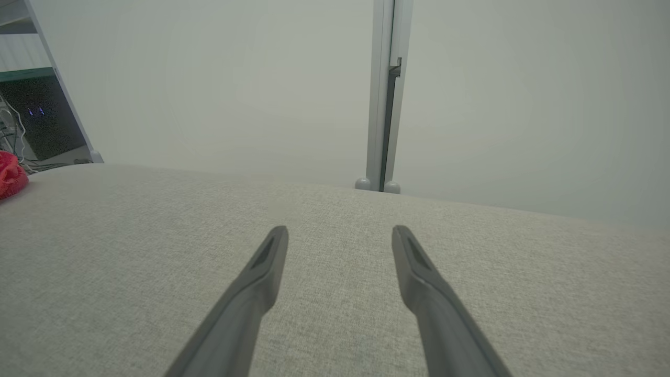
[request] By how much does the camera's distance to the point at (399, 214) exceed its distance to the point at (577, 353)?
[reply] 133 millimetres.
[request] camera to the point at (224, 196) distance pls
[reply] 299 millimetres.
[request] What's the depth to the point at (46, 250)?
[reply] 208 millimetres.
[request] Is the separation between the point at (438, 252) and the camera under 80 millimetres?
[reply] No.
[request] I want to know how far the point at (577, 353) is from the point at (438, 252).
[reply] 98 millimetres.
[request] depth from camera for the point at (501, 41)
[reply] 442 millimetres.
